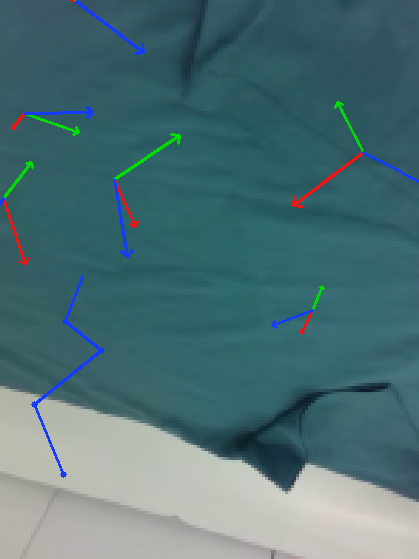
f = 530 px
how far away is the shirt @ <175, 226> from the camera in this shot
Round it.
Somewhere near 15 inches.
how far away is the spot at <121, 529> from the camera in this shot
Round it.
Close to 34 inches.
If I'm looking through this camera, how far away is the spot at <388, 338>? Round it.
The camera is 15 inches from the spot at <388, 338>.
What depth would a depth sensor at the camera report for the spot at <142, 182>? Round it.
Its depth is about 14 inches.
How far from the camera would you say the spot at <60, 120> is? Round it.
14 inches from the camera.
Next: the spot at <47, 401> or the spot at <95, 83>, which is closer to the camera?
I'd say the spot at <95, 83>.
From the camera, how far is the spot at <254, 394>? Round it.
It's 20 inches away.
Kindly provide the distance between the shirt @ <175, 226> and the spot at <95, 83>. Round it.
About 4 inches.
